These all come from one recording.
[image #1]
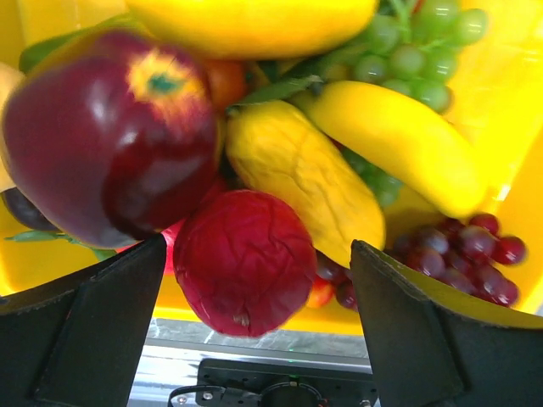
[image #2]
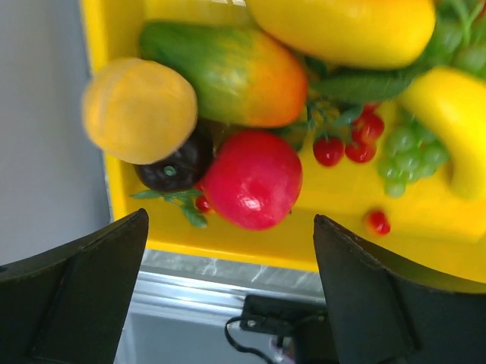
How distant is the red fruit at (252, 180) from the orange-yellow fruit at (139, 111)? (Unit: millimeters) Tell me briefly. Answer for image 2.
~86 millimeters

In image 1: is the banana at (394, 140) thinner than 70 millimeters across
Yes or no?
Yes

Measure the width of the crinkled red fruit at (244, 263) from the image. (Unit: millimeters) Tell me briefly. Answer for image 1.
About 61 millimeters.

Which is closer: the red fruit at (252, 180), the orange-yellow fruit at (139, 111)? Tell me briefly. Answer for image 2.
The orange-yellow fruit is closest.

